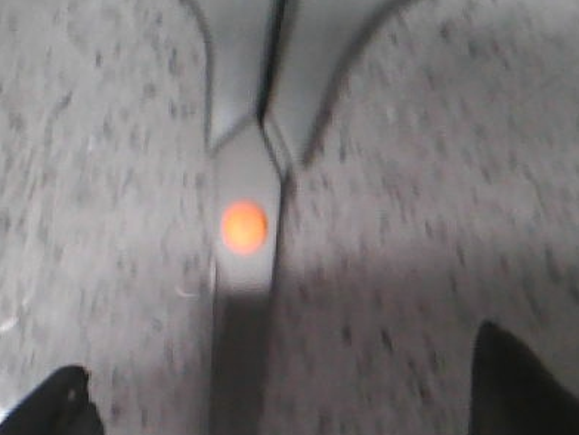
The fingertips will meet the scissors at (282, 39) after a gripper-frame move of 0.2 centimeters to the left, 5.0 centimeters up and 7.2 centimeters forward.
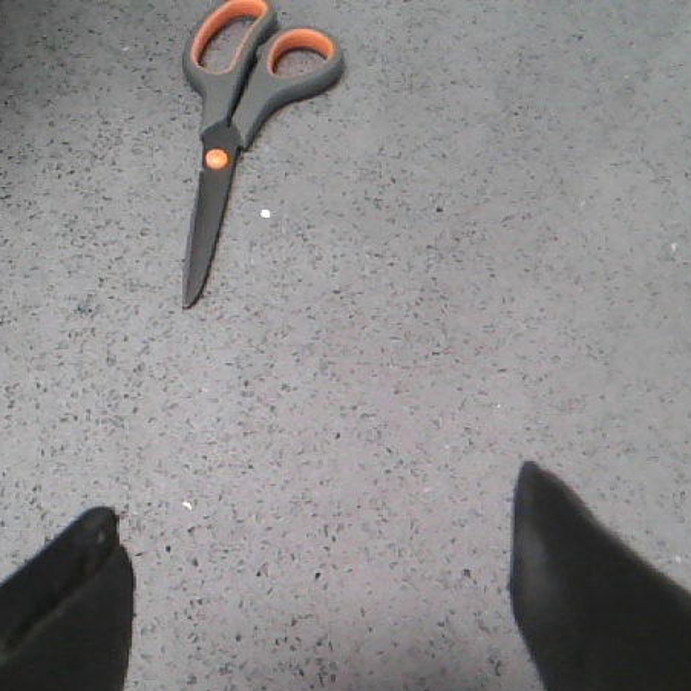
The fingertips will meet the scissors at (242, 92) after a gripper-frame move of 3.9 centimeters to the left, 5.9 centimeters up and 29.5 centimeters forward.
